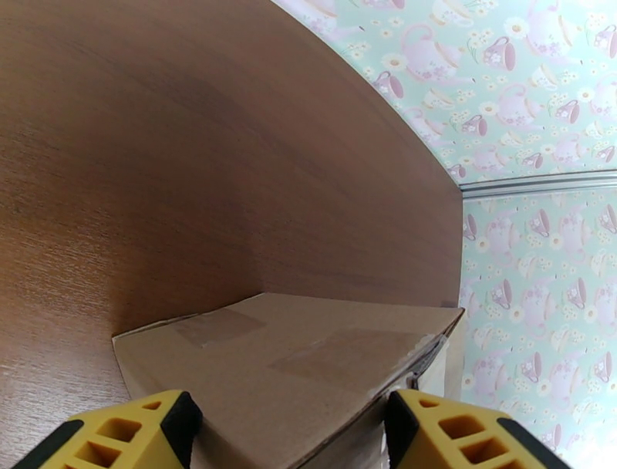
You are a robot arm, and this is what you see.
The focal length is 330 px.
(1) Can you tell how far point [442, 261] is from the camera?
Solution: About 55.4 centimeters.
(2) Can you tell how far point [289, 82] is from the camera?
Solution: About 29.9 centimeters.
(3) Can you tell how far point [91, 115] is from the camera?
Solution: About 17.1 centimeters.
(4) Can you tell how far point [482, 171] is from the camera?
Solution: About 63.9 centimeters.
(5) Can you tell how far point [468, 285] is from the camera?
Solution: About 68.1 centimeters.
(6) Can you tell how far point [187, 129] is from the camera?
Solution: About 22.4 centimeters.
